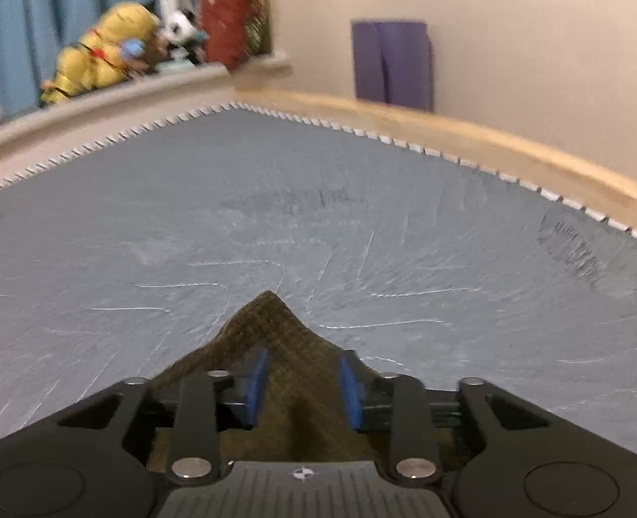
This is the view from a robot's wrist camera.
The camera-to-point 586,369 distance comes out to 21.6 cm.
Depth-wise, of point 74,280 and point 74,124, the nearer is point 74,280.
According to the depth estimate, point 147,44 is 94.1 cm from the camera.
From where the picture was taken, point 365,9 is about 95.3 cm away.
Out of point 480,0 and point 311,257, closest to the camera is point 311,257.
